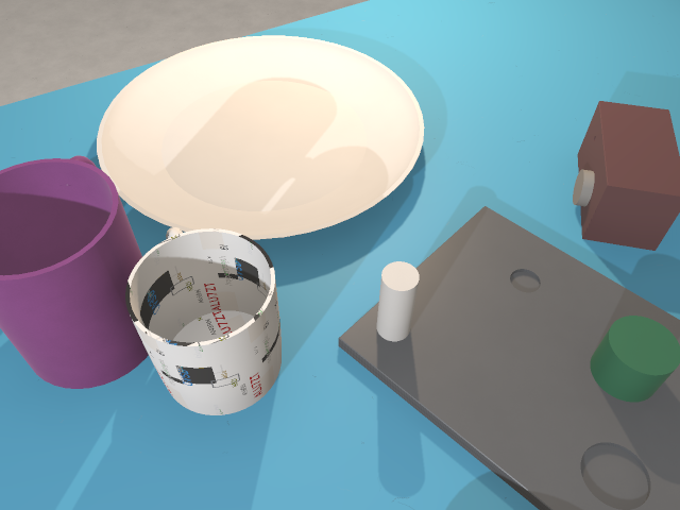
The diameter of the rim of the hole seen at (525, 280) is 0.021 metres.
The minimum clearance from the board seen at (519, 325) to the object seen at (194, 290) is 0.036 metres.
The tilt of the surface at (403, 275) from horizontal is 0 degrees.
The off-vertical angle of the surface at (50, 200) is 0 degrees.
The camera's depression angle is 50 degrees.
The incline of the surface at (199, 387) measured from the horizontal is 89 degrees.
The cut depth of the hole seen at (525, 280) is 0.003 metres.
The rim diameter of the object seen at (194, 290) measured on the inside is 0.074 metres.
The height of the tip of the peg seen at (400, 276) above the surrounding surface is 0.053 metres.
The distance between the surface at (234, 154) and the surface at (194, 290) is 0.166 metres.
